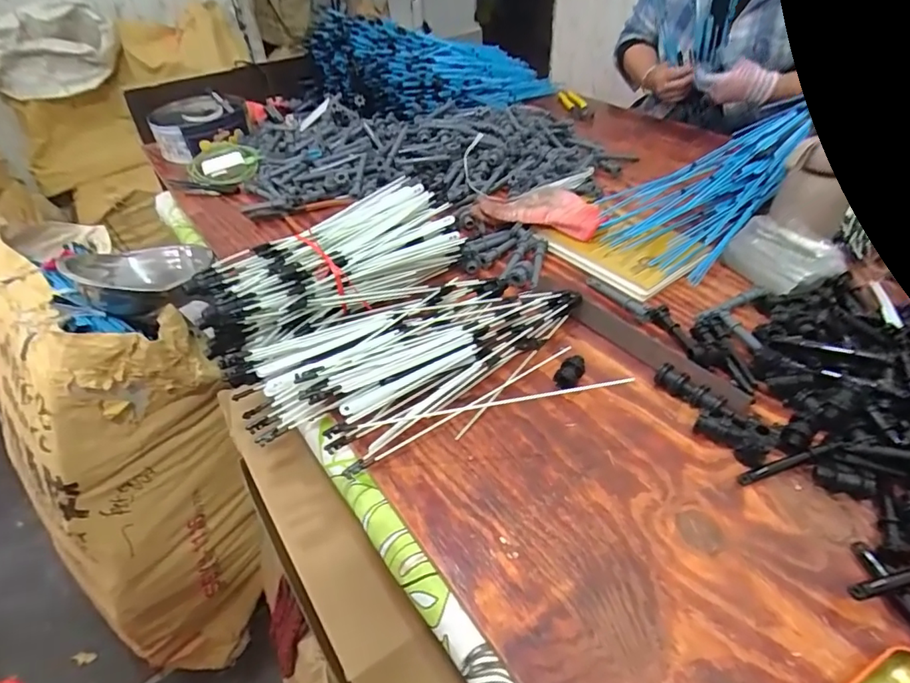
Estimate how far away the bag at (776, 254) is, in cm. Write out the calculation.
Edges: (739, 232), (841, 273)
True span ≈ 13.5 cm
Span in the image = √((841 − 739)² + (273 − 232)²) = 110 px
Focal length ≈ 510 px
Distance from the camera = focal length × true span / span in the image = 510 × 13.5 / 110 = 62.6 cm
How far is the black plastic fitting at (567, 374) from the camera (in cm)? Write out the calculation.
Edges: (581, 355), (559, 389)
True span ≈ 4.0 cm
Span in the image = √((581 − 559)² + (389 − 355)²) = 40 px
Distance from the camera = focal length × true span / span in the image = 510 × 4.0 / 40 = 51.0 cm
